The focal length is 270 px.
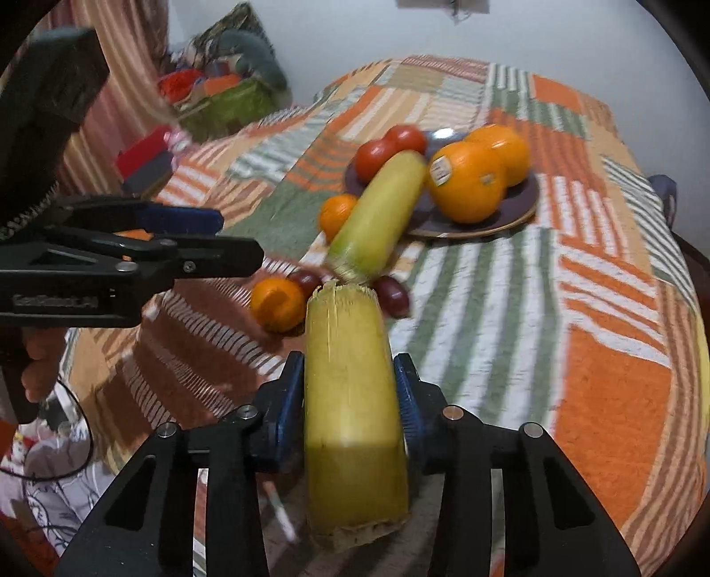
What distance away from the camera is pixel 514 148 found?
0.178m

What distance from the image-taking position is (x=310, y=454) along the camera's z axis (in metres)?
0.081

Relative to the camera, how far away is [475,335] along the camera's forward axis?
0.137 metres

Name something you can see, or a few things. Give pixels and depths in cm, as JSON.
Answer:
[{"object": "yellow-green corn cob", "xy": [351, 400], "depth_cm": 8.7}]

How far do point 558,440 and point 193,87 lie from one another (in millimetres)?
1813

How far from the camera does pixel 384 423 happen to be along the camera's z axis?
0.277 ft

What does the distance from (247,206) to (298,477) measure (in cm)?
26.9

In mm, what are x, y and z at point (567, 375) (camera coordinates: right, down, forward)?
(115, 43, 105)

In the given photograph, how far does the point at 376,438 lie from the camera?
0.080 meters

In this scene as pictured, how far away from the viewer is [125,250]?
7.0cm

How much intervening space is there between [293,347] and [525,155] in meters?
0.245

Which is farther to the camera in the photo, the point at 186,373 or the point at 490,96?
the point at 490,96

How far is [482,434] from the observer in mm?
64

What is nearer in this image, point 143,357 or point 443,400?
point 443,400

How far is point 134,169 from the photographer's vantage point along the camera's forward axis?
69.1 centimetres

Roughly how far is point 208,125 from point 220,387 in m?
1.562

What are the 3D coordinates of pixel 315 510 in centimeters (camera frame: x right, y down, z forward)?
(-1.0, 7.1, 7.0)

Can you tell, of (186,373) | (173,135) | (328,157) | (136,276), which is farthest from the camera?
(173,135)
